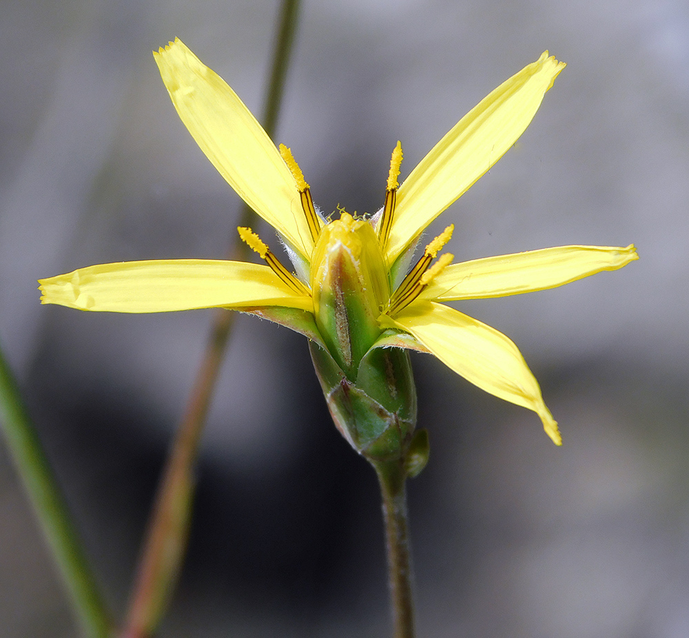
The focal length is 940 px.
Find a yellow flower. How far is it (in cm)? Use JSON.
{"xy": [353, 242], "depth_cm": 3.9}
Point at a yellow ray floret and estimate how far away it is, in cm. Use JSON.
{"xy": [171, 286], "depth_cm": 3.9}
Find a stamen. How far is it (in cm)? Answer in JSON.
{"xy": [389, 197], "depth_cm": 4.2}
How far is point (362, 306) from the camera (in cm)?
3.8
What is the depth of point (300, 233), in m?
0.043
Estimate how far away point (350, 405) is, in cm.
3.9
